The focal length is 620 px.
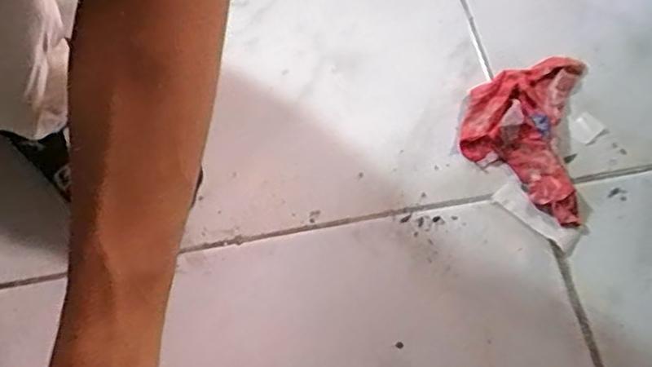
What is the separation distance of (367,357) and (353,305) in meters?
0.035

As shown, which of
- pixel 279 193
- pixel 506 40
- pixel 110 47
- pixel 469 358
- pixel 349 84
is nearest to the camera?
pixel 110 47

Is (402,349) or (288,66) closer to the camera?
(402,349)

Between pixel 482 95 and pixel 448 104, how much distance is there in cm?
2.7

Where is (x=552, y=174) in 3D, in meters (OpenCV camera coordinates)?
(0.164, -0.006, 0.448)

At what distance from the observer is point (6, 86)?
10.76 inches

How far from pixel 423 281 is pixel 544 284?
0.264 ft

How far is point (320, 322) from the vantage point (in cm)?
40.7

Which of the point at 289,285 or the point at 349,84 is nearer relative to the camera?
the point at 289,285

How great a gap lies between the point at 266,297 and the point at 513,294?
0.165 meters

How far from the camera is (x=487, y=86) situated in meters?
0.479

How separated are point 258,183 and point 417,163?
118 mm

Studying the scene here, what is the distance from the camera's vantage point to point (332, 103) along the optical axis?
482 mm

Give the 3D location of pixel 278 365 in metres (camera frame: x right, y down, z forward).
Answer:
(-0.031, 0.117, 0.395)

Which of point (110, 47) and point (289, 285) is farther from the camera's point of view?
point (289, 285)

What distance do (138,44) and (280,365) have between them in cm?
21.9

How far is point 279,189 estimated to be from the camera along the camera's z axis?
1.449 feet

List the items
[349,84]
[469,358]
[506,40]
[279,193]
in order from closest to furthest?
[469,358]
[279,193]
[349,84]
[506,40]

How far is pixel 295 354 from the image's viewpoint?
398mm

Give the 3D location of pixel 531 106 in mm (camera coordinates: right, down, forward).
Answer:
(159, -60, 477)

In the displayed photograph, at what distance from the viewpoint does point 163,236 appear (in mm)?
298

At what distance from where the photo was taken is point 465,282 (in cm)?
41.8

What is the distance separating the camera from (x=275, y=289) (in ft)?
1.363
